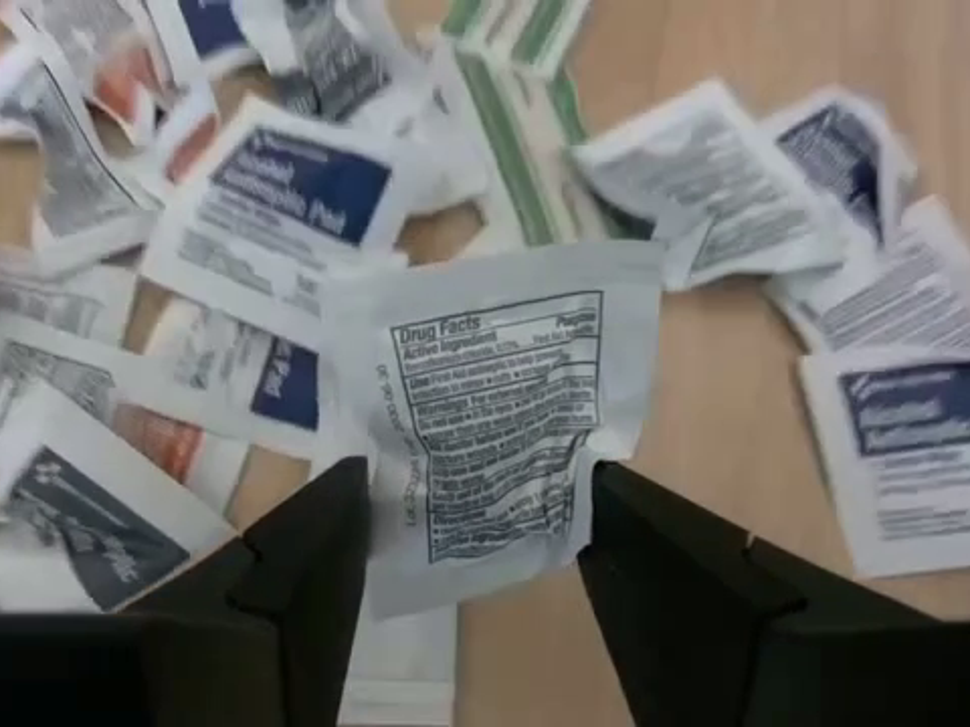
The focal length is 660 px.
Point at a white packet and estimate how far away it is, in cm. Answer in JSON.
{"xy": [421, 320], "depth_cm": 9.9}
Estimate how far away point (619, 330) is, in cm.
10.6
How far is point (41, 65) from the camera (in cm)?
16.3
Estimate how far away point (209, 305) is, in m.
0.144
